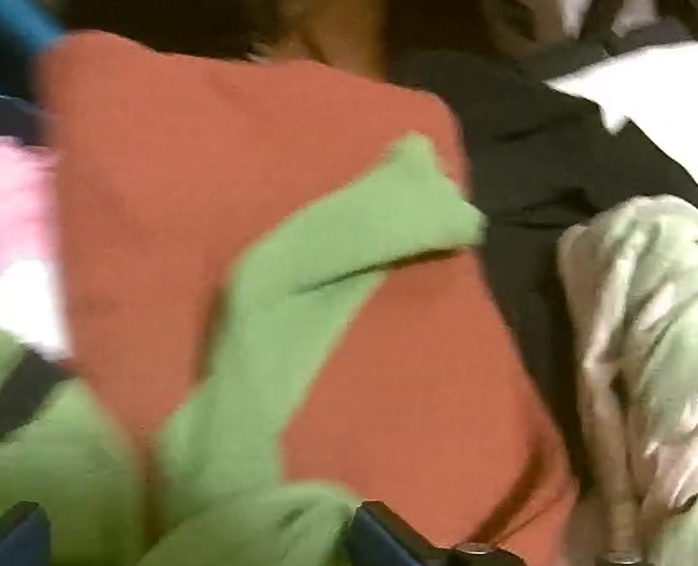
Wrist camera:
Estimate depth: point (x=530, y=22).
(A) 42.8 cm (B) 265.5 cm (C) 144.6 cm (D) 78.7 cm
Answer:
(D)
Please tell me the depth of point (x=565, y=437) as seen from the camera.
(A) 40.7 cm (B) 68.8 cm (C) 24.1 cm
Answer:
(C)
From where this photo was taken, how far away is point (x=196, y=102)?
(A) 90.6 cm (B) 24.4 cm (C) 174.8 cm (D) 47.0 cm
Answer:
(B)
Find the depth of point (x=420, y=450).
(A) 10.0 cm (B) 21.5 cm (C) 4.6 cm (D) 46.3 cm
Answer:
(B)
What's the camera's distance to point (x=527, y=159)?
(A) 18.5 cm (B) 31.2 cm (C) 52.8 cm (D) 89.4 cm
Answer:
(B)
